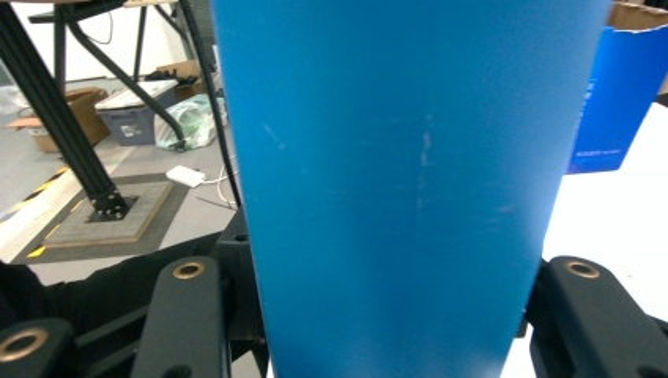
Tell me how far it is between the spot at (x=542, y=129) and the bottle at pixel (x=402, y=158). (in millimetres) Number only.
19

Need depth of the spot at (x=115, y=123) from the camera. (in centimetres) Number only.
213.8

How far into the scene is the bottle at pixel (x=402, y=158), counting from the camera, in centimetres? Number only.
4.4

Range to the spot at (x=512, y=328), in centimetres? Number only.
6.7

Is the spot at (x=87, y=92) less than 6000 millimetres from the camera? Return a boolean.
true

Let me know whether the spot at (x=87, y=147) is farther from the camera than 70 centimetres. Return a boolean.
true

